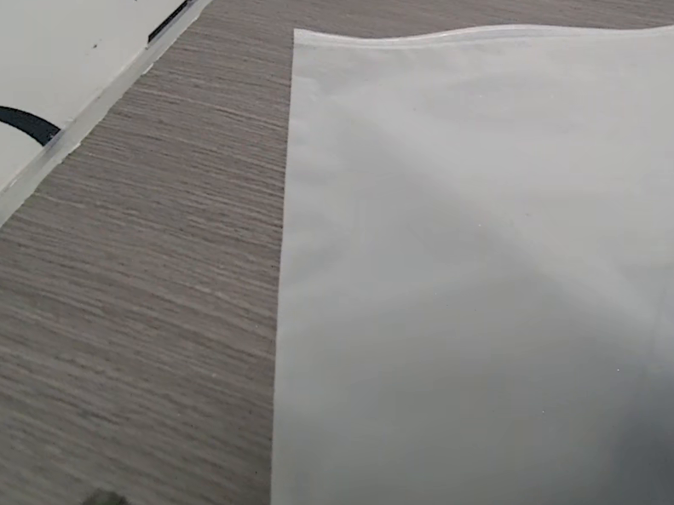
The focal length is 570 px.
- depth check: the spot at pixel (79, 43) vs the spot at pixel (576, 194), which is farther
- The spot at pixel (79, 43).
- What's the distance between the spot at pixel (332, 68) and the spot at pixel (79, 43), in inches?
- 6.3 in.
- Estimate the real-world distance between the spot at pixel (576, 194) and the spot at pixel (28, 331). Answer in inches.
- 7.8 in.
